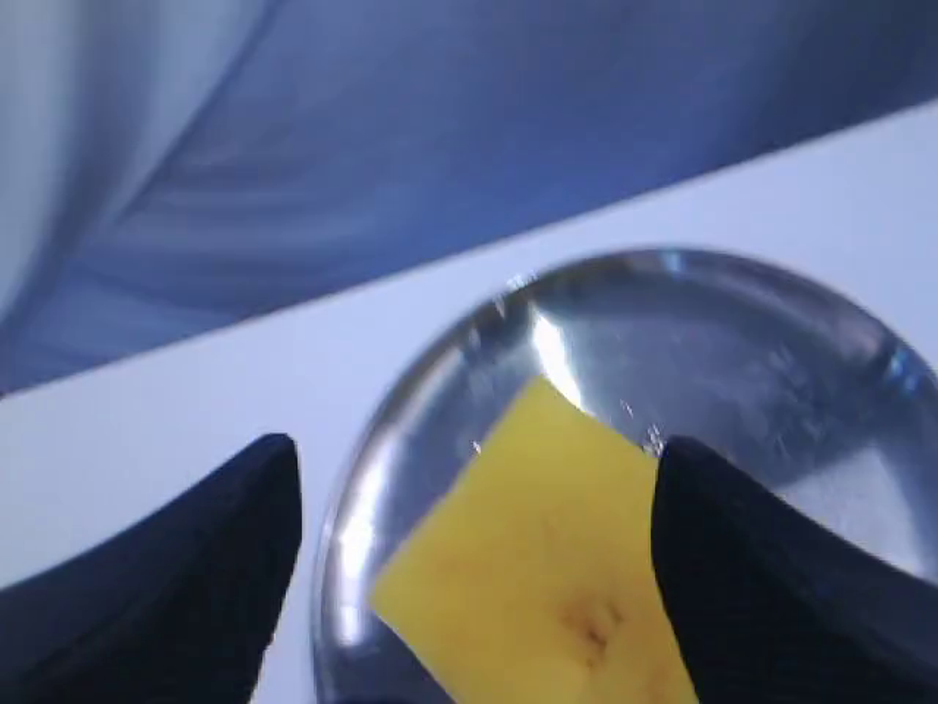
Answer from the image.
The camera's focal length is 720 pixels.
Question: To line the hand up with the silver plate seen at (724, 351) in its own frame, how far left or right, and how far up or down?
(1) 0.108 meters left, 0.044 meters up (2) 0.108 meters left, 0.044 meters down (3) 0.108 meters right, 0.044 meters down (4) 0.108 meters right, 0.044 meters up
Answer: 3

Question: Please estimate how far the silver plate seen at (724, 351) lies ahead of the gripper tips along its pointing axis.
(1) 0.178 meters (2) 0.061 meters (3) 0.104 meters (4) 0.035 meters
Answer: 1

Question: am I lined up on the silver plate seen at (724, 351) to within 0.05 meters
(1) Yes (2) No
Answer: 2

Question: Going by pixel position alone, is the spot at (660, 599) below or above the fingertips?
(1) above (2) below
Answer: 2

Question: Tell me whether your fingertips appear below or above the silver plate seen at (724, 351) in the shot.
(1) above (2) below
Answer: 2

